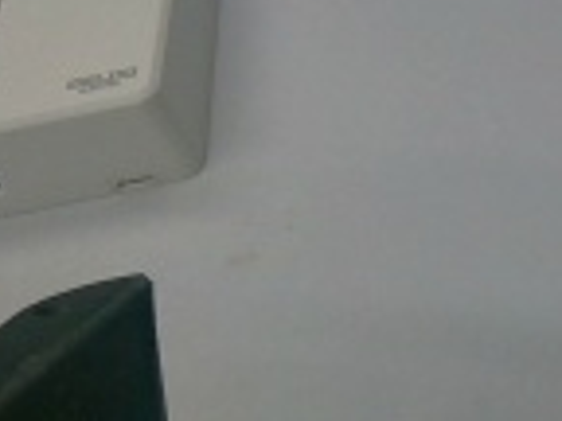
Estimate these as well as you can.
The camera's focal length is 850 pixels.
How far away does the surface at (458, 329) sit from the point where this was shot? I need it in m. 0.155m
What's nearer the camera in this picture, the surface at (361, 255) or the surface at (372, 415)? the surface at (372, 415)
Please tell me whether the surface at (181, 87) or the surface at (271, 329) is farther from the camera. the surface at (181, 87)
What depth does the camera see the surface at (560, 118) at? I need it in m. 0.181m
